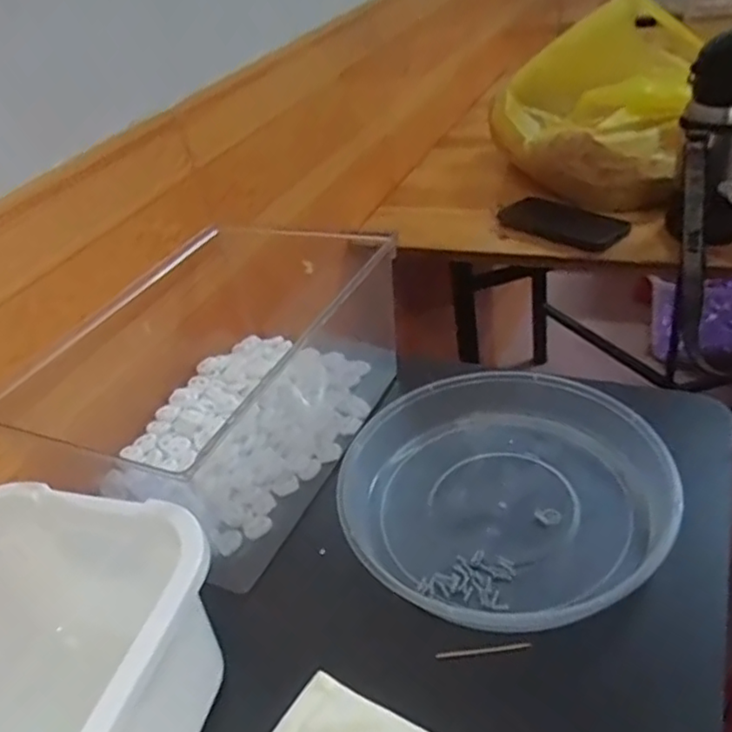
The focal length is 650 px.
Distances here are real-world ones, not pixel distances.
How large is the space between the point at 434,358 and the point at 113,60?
128.1 centimetres

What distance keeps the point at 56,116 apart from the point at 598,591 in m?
1.935

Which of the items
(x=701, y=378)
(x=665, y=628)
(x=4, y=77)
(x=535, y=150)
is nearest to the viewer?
(x=665, y=628)

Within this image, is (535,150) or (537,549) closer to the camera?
(537,549)

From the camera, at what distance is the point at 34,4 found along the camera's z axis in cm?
176.6

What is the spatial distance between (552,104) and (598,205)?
9.20 inches

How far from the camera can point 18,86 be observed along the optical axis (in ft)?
6.099

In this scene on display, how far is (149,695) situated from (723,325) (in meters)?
1.675

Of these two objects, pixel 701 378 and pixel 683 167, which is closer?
pixel 683 167

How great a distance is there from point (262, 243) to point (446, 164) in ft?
1.661

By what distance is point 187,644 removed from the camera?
405mm

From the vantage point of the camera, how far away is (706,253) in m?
0.765

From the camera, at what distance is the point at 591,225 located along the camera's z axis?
89.5 cm

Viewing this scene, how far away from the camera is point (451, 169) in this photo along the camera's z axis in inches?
43.82

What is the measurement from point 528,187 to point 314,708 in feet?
2.849

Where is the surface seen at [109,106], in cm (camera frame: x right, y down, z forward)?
(-74.2, -74.9, 189.1)

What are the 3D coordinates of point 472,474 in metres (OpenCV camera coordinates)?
(0.085, 0.087, 0.525)

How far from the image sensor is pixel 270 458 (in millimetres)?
561

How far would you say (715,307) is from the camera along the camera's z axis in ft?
5.507

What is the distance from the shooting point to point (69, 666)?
464 mm

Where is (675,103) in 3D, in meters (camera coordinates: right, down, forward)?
(0.412, -0.351, 0.873)

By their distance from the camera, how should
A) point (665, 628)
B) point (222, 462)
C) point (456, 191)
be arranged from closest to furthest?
point (665, 628), point (222, 462), point (456, 191)

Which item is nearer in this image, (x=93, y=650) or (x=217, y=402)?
(x=93, y=650)
